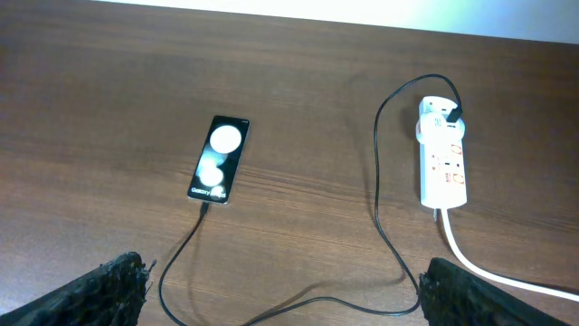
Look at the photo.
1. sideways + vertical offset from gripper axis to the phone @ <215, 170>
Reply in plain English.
It's 12.6 cm left and 15.3 cm down in the gripper's frame.
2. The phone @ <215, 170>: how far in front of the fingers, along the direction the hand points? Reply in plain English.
The phone @ <215, 170> is 38.4 cm ahead.
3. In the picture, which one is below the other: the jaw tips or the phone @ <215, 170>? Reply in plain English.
The jaw tips appear below the phone @ <215, 170> in the picture.
